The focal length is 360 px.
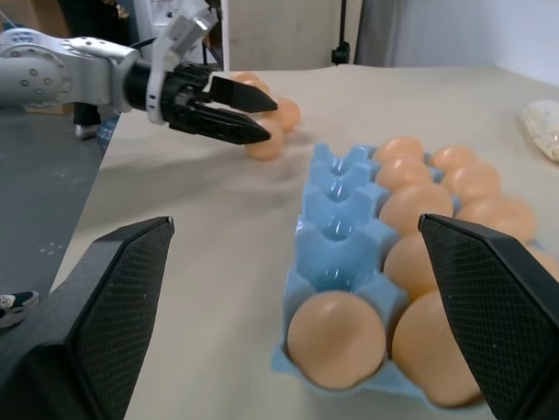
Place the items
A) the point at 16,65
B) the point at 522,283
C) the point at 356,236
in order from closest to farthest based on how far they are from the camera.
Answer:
the point at 522,283
the point at 356,236
the point at 16,65

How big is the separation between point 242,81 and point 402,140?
22.6cm

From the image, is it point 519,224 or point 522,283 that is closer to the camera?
point 522,283

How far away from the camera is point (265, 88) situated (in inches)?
17.94

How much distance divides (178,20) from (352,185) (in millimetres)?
202

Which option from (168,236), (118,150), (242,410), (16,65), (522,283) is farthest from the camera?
(118,150)

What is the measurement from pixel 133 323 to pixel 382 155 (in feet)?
0.90

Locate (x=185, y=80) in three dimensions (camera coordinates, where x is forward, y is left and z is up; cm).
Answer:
(33.3, 8.6, 11.9)

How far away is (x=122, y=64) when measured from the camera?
32.8cm

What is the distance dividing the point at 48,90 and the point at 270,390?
12.07 inches

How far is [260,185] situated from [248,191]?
0.62 inches

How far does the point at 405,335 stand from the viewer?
0.523ft

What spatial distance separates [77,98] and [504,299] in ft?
1.21

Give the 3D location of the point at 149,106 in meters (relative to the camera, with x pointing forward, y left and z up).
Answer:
(0.331, 0.119, 0.095)

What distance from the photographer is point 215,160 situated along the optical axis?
0.38m

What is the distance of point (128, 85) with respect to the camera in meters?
0.34

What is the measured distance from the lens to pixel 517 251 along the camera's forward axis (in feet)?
0.24

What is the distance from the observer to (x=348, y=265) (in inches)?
8.45

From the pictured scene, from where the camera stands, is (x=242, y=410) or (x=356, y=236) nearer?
(x=242, y=410)

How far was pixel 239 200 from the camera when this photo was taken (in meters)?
0.31

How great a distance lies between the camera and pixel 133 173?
0.35 meters

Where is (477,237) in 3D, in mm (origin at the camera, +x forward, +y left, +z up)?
(78, -43, -6)

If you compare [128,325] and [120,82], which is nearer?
[128,325]
